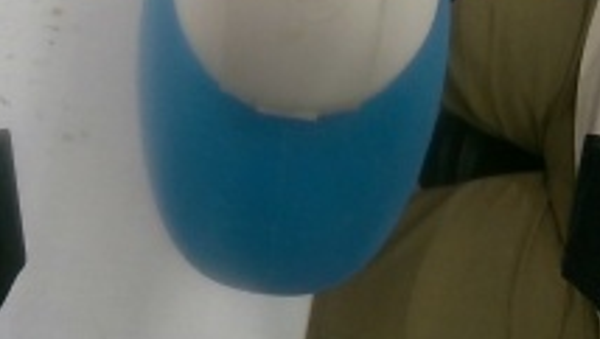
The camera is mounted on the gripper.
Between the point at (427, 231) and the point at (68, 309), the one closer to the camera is the point at (68, 309).
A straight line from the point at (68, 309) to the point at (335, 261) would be 295 mm long.
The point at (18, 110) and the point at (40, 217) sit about 66 mm from each other.
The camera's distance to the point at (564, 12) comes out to 500 mm.
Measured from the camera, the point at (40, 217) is 356 mm away.
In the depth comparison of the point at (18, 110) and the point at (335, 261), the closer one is the point at (335, 261).
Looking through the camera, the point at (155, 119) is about 97 mm away.
